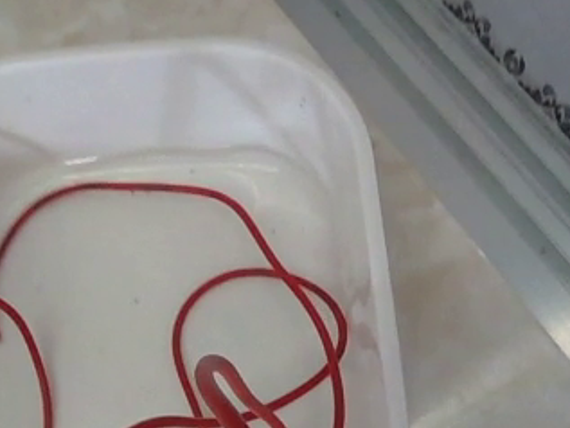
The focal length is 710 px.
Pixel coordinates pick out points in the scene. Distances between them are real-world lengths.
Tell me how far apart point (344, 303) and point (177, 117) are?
94 mm

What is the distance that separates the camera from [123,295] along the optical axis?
0.271 meters

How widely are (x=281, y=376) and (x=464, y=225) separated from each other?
106mm

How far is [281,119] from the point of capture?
263 mm

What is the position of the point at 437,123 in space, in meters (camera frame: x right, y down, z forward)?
(0.069, -0.041, 0.327)

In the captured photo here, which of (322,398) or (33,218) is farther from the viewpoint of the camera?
(33,218)

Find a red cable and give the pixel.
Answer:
(231,400)

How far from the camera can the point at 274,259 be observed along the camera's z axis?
0.273 m

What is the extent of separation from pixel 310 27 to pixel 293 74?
11.4 centimetres

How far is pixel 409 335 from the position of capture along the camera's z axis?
26.9 cm

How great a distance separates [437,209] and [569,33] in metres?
0.099

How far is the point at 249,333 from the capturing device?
26.4 centimetres

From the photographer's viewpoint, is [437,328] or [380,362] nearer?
[380,362]

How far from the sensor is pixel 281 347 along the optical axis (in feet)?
0.858

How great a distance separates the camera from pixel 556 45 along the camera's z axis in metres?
0.323

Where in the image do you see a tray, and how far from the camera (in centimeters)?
(128, 56), 24.1 centimeters

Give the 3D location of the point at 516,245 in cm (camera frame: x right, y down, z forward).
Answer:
(9.8, 1.4, 30.4)

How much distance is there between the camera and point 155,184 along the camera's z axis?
28.7cm
